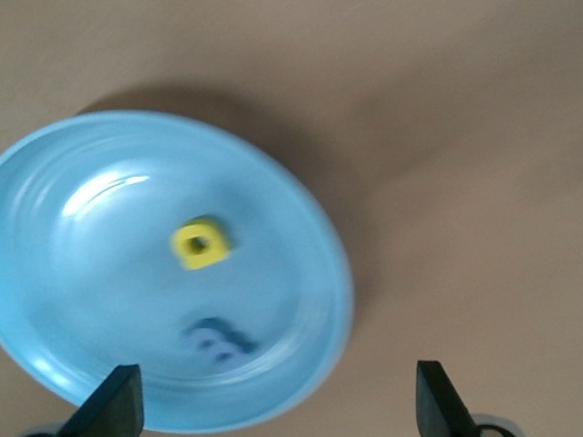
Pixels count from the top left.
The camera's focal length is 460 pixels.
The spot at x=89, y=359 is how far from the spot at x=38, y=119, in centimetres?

~14.3 centimetres

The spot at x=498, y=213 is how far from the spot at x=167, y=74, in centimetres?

~17.5 centimetres

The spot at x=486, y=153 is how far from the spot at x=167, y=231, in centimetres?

~16.6 centimetres

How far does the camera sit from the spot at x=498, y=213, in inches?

9.1 inches from the camera.

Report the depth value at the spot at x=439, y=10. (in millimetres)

Depth: 190 millimetres.

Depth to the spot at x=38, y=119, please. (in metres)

0.229 metres or so.

